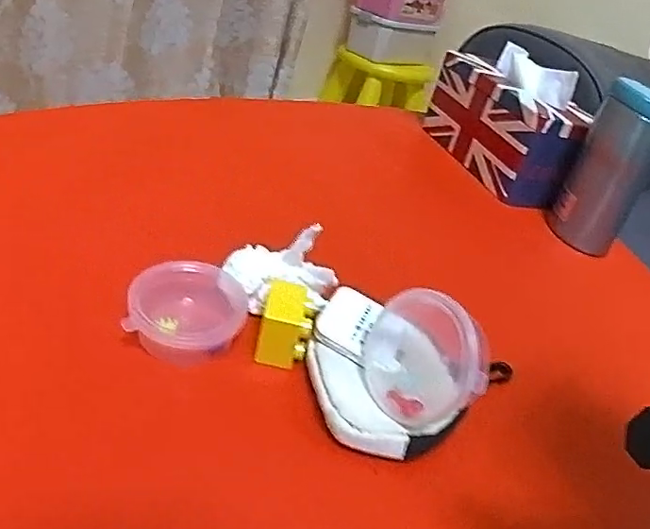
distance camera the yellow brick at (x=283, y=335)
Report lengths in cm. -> It's about 27.7 cm away.
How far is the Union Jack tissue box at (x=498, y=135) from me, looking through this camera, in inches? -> It's about 20.4 in away.
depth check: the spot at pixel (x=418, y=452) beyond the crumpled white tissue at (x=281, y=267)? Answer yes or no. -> no
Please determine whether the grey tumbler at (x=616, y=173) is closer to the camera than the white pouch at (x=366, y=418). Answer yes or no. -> no
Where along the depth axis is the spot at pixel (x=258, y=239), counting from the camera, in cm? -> Roughly 37.9 cm from the viewpoint.
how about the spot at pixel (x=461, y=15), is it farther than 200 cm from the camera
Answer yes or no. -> no
